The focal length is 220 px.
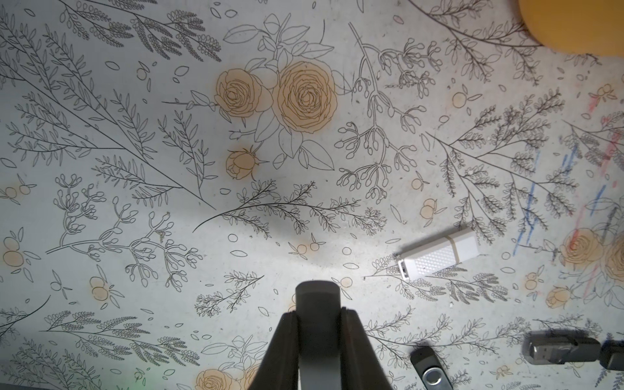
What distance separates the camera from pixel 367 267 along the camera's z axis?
0.157 metres

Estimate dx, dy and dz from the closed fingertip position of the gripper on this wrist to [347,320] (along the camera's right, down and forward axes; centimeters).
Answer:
(1.3, -0.6, -1.2)

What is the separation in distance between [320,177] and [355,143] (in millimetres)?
30

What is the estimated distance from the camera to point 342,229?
151 mm

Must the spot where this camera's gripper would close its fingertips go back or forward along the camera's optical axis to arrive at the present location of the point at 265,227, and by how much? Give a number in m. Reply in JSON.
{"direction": "forward", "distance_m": 0.053}

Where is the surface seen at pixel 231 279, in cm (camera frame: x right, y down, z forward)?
(-5.8, 5.7, 15.5)

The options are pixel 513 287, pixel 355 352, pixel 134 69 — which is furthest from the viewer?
pixel 513 287

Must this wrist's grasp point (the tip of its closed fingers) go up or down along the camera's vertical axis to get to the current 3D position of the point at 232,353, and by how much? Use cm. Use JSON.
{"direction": "down", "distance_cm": 6.2}

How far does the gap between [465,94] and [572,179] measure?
96mm

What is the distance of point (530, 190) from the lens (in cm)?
15.0

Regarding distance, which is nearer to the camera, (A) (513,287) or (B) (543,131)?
(B) (543,131)

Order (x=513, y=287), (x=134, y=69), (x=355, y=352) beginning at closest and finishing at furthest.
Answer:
1. (x=355, y=352)
2. (x=134, y=69)
3. (x=513, y=287)

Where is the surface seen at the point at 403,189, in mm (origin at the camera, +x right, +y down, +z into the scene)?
(61, -3, 147)

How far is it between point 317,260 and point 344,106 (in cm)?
9.8

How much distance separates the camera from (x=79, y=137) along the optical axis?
0.437 ft

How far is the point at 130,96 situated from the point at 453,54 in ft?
0.640

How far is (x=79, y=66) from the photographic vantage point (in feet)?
0.413

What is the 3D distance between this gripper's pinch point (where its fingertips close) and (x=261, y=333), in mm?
91

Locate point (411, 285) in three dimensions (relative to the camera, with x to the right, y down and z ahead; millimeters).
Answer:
(72, 62, 161)

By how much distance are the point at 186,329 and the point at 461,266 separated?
206 millimetres

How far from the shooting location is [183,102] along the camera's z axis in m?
0.132

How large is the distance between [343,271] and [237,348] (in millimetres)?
98

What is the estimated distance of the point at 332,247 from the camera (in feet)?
0.502

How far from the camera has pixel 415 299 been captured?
16.3cm

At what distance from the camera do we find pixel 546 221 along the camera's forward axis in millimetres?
154

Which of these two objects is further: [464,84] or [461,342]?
[461,342]

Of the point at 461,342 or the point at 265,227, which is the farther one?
the point at 461,342
